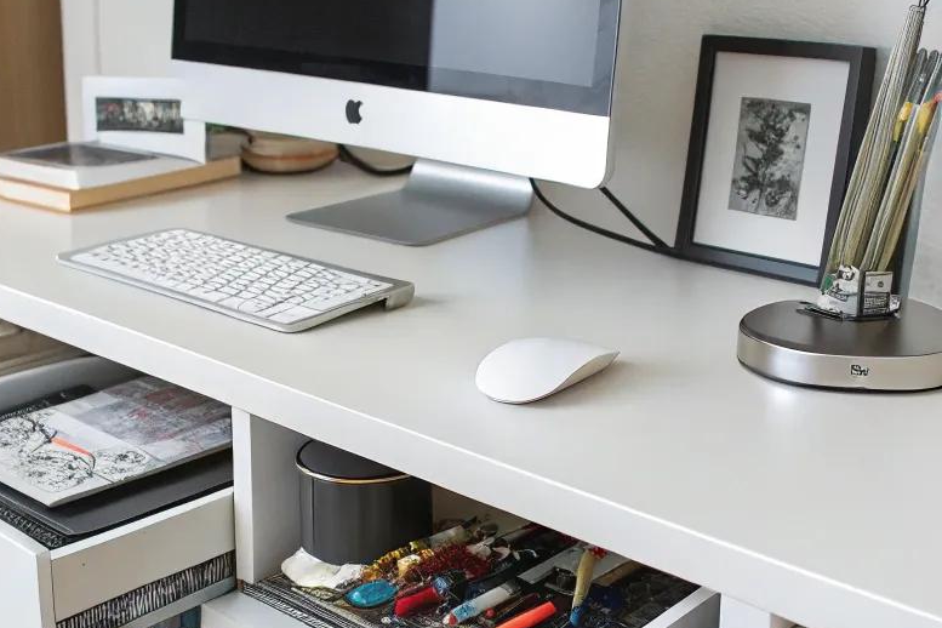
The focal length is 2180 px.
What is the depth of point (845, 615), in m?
1.270
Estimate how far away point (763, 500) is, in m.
1.355
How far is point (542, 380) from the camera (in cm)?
149.1
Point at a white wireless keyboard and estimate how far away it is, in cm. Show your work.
Location: (240, 280)
Edge pixels: (58, 253), (409, 302)
Apparent size = sqrt((409 - 58)^2 + (302 - 253)^2) = 354 px
Physical size ≈ 28.4 cm
Depth = focal length * physical size / apparent size = 2180 * 28.4 / 354 = 174.9 cm
